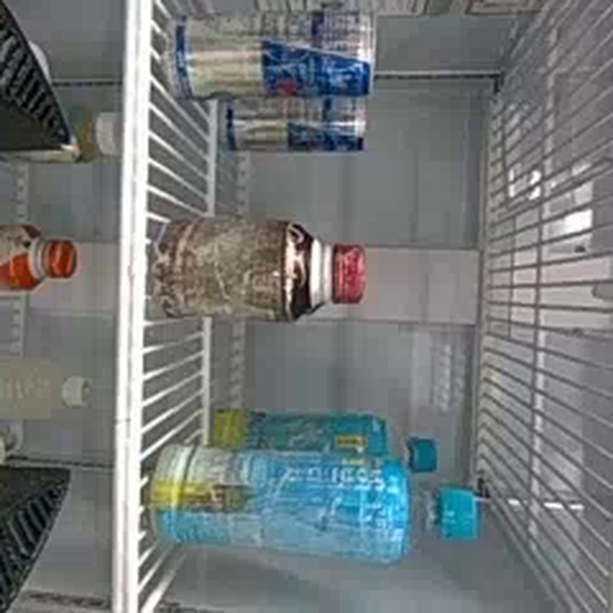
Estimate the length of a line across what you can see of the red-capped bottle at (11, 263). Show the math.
Actual span: about 6.1 cm
Edges: (11, 226), (11, 289)
Span in the image = 289 - 226 = 63 px
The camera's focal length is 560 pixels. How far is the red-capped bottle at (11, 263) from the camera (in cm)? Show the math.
Depth = focal length * actual span / span in the image = 560 * 6.1 / 63 = 54.2 cm
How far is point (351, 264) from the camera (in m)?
0.343
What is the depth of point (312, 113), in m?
0.485
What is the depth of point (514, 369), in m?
0.573
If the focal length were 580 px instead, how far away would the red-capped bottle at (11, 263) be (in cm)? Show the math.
Depth = focal length * actual span / span in the image = 580 * 6.1 / 63 = 56.2 cm
